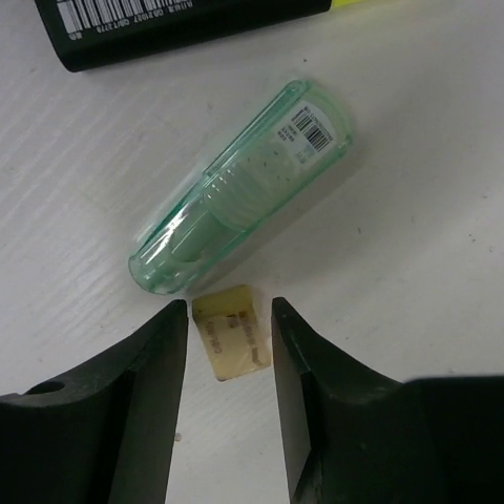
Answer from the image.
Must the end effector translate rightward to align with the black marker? No.
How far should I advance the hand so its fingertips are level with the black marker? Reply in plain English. 3.1 centimeters along the approach axis.
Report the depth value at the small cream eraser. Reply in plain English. I'd estimate 15.3 centimeters.
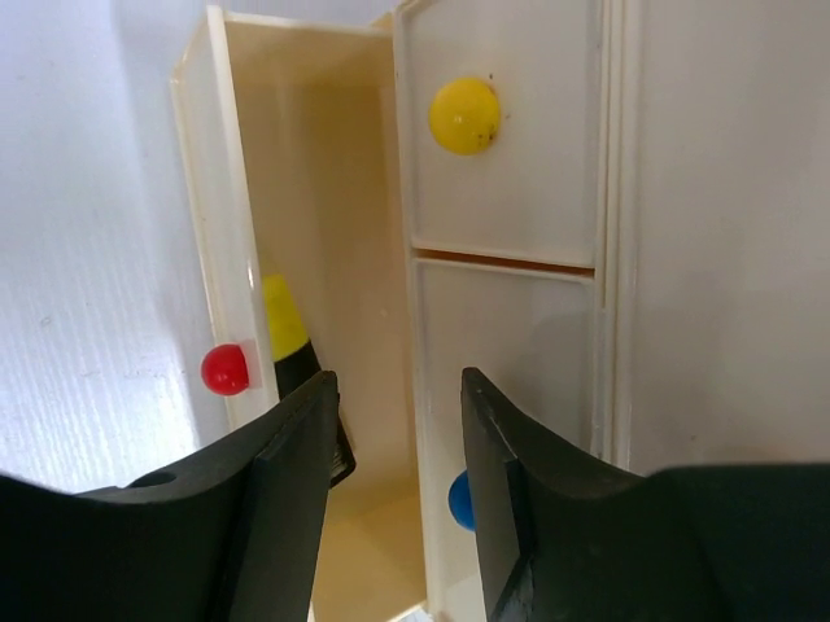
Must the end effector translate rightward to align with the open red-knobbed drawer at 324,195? No.
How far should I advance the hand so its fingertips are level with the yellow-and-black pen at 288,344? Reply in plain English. 5.4 centimeters along the approach axis.
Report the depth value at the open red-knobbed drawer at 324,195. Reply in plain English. I'd estimate 23.7 centimeters.
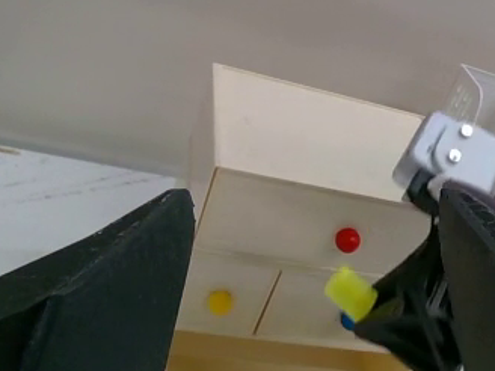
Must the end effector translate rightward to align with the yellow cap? Yes.
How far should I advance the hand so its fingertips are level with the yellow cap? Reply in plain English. 8.2 centimeters along the approach axis.
